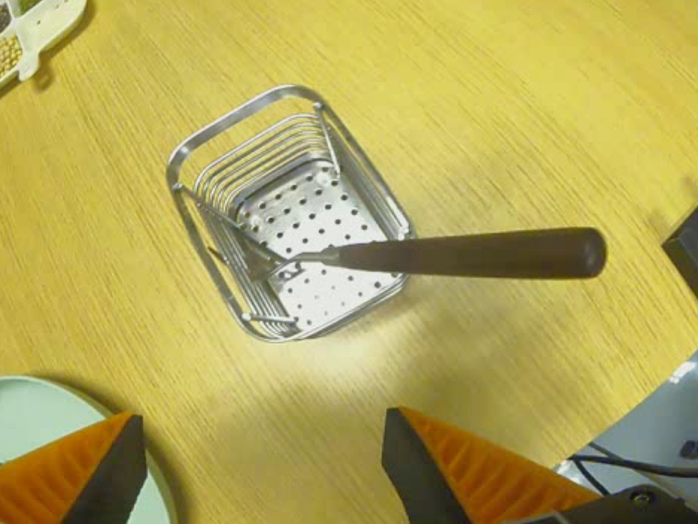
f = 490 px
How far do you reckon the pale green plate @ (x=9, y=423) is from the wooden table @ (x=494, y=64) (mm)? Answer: about 452 millimetres
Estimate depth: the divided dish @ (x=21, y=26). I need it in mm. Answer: about 350 millimetres
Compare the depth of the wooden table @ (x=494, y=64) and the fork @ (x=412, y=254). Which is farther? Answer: the wooden table
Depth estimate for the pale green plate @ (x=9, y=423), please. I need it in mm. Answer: about 276 millimetres
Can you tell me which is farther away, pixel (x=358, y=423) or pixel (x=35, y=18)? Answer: pixel (x=35, y=18)
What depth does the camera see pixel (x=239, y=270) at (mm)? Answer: about 245 millimetres
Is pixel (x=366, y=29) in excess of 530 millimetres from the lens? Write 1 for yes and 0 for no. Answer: 0
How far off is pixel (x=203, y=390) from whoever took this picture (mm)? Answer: about 276 millimetres
